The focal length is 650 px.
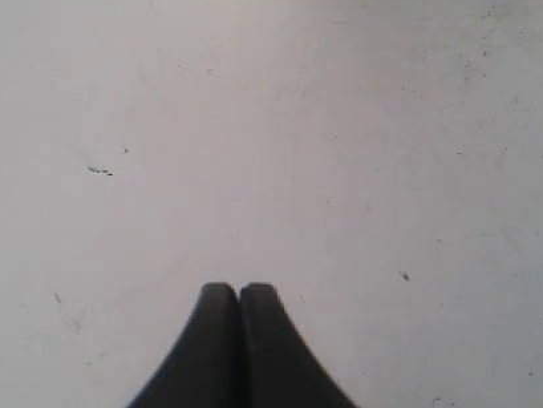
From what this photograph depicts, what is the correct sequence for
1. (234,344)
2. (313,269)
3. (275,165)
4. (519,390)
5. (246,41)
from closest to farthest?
(234,344) → (519,390) → (313,269) → (275,165) → (246,41)

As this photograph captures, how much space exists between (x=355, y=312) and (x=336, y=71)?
0.142 meters

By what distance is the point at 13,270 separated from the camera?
10.76 inches

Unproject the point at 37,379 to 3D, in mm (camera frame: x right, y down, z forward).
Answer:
(-86, 64, 241)

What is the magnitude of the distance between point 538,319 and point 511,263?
0.024m

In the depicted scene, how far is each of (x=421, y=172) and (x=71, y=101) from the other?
0.185 meters

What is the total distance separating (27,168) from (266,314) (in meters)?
0.243

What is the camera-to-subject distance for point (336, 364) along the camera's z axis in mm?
237

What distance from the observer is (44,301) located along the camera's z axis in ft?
0.861

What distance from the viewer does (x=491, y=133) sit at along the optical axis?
30.4cm

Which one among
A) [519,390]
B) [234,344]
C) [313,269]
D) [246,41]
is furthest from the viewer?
[246,41]

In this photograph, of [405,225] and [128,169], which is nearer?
[405,225]

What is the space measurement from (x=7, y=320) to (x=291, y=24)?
219 millimetres

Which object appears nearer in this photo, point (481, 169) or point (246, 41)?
point (481, 169)

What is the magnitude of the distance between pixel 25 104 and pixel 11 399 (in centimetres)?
16.8

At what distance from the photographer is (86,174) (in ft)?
1.004

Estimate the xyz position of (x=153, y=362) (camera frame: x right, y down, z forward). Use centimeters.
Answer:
(-4.3, 5.8, 24.2)

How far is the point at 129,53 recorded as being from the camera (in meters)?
0.365

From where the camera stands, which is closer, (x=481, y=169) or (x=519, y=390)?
(x=519, y=390)

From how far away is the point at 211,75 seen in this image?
347 mm

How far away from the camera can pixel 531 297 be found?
249 millimetres

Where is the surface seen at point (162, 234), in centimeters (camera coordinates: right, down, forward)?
(-4.7, 1.3, 28.0)

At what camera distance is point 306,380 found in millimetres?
85
